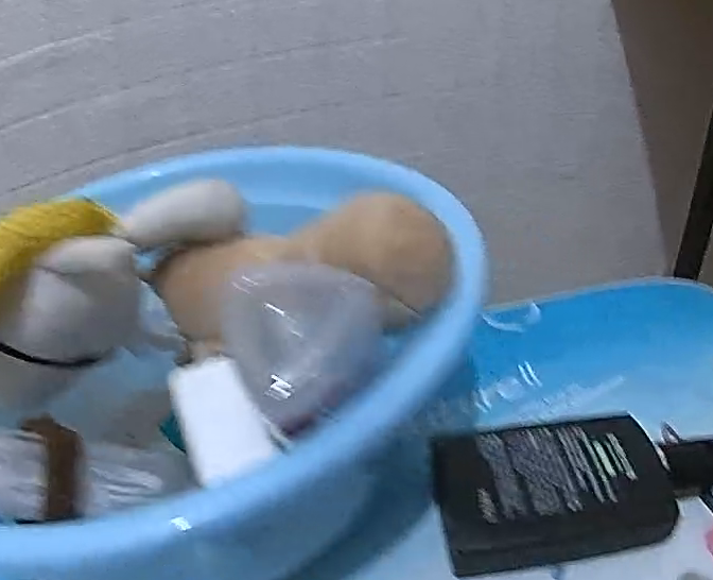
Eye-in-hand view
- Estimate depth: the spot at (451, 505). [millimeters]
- 219 mm.
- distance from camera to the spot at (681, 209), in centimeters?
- 97.3 cm.
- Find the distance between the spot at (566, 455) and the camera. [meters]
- 0.236 m.
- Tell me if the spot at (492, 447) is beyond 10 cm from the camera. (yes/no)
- Yes.
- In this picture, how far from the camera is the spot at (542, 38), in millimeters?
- 768 mm.
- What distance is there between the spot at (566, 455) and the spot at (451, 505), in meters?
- 0.052 m.
